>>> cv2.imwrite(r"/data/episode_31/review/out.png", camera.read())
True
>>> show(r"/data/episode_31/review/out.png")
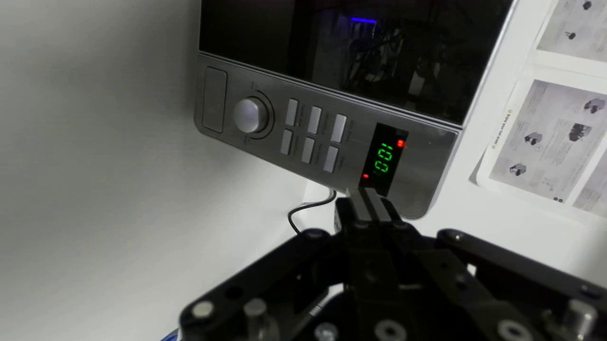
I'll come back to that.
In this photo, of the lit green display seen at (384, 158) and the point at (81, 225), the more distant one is the point at (81, 225).
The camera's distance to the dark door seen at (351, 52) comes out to 26 centimeters.
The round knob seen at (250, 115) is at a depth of 31 centimeters.
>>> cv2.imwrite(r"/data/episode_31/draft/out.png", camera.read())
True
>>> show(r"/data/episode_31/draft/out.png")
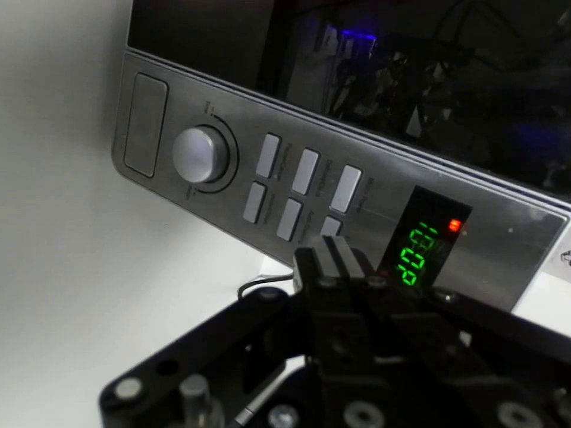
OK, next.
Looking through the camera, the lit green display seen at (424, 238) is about 21 centimeters away.
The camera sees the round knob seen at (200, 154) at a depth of 24 centimeters.
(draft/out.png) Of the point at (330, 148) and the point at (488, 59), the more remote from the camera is the point at (330, 148).
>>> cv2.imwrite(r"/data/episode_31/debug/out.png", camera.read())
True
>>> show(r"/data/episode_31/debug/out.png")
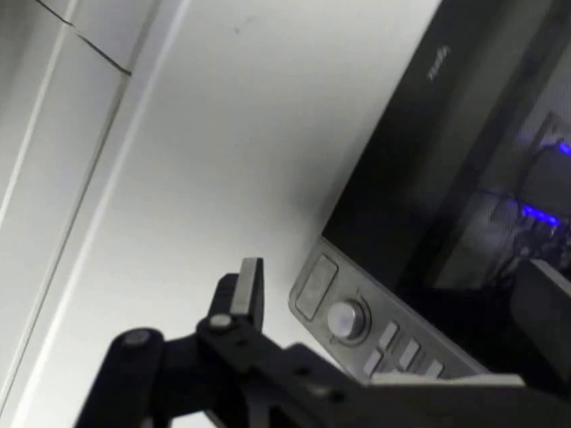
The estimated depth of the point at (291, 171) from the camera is 43 centimeters.
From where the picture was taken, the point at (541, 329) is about 14 centimeters away.
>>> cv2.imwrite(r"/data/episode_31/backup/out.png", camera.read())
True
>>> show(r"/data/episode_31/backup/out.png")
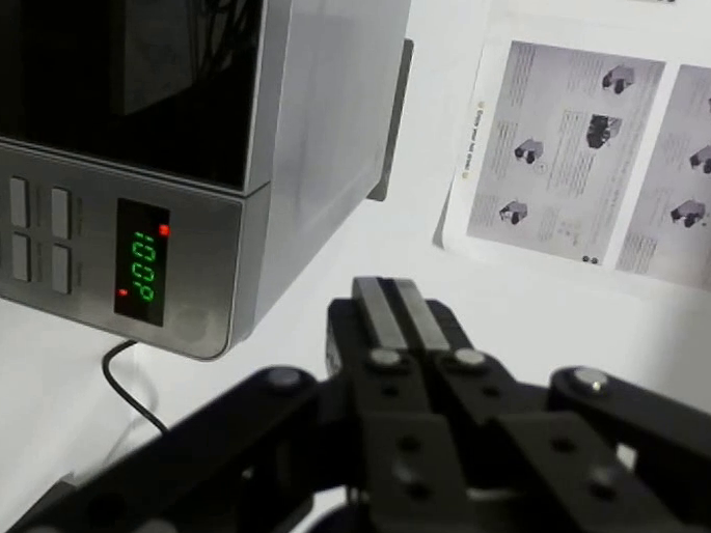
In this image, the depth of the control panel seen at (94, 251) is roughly 32 centimeters.
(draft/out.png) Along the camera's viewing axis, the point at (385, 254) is 22 centimeters out.
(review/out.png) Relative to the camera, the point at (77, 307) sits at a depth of 35 centimeters.
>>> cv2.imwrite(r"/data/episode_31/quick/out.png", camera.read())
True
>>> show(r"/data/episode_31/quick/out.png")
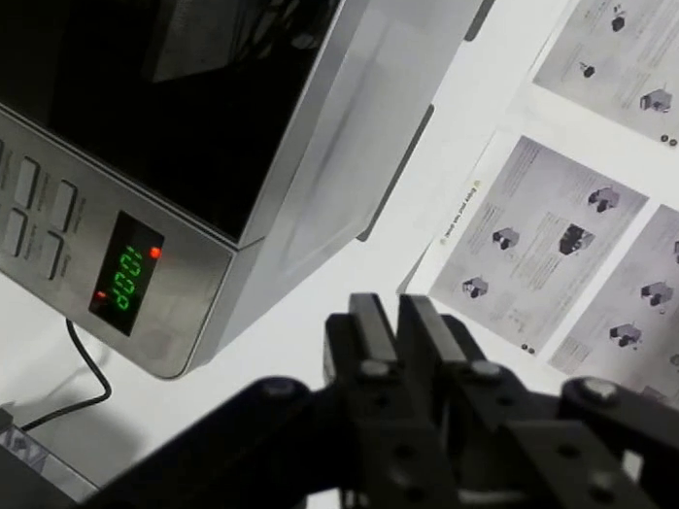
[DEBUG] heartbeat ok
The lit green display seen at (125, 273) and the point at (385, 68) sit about 15 centimeters from each other.
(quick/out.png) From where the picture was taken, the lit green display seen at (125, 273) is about 31 centimeters away.
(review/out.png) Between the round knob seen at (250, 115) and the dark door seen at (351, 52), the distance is 10 centimeters.
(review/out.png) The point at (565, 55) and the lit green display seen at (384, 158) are 42 centimeters apart.
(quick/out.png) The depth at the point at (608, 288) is 62 centimeters.
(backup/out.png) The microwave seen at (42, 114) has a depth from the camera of 30 centimeters.
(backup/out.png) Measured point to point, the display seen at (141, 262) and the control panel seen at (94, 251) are 2 centimeters apart.
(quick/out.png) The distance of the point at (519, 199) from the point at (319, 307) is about 22 centimeters.
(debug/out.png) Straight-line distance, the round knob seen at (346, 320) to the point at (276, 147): 16 centimeters.
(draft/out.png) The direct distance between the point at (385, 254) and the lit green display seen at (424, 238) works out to 2 centimeters.
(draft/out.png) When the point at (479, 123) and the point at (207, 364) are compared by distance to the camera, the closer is the point at (207, 364).
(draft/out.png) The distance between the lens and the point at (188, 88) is 25 centimeters.
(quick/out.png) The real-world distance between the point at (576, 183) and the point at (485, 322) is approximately 15 centimeters.
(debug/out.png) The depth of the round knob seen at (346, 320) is 40 centimeters.
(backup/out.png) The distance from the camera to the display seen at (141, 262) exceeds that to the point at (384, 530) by 22 centimeters.
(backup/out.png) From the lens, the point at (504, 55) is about 62 centimeters away.
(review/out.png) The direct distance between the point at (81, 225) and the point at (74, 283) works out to 6 centimeters.
